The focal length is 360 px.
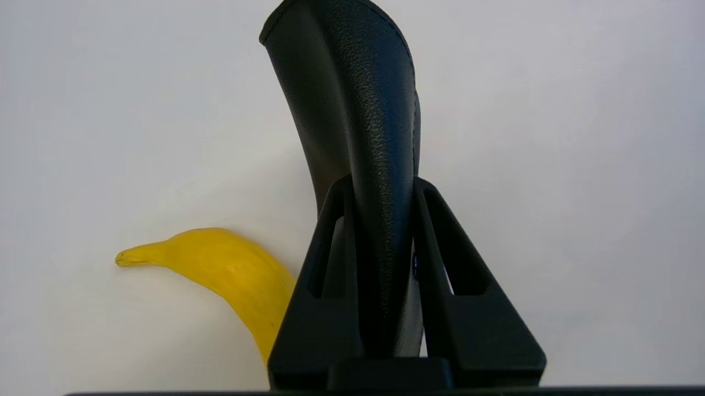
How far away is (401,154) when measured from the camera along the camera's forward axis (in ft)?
0.317

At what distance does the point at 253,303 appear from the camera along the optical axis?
0.641 feet

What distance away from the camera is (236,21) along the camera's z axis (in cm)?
24.6

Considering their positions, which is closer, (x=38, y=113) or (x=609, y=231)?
(x=38, y=113)

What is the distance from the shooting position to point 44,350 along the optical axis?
20.9 centimetres

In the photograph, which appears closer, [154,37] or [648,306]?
[154,37]

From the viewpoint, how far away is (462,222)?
0.251 m

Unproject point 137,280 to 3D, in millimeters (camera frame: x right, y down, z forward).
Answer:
(-137, 48, 219)

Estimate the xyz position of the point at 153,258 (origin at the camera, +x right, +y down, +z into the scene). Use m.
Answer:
(-0.120, 0.033, 0.207)

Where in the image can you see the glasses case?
[353, 110]

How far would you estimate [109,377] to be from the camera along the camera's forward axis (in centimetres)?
21.1

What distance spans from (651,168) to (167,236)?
35.7 cm

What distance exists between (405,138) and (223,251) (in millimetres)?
142

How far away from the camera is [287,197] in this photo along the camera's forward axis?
23.7cm

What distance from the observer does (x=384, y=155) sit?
9.4cm

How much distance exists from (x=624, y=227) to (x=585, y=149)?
0.066 meters

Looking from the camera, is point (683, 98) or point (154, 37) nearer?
point (154, 37)

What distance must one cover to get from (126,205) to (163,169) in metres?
0.032
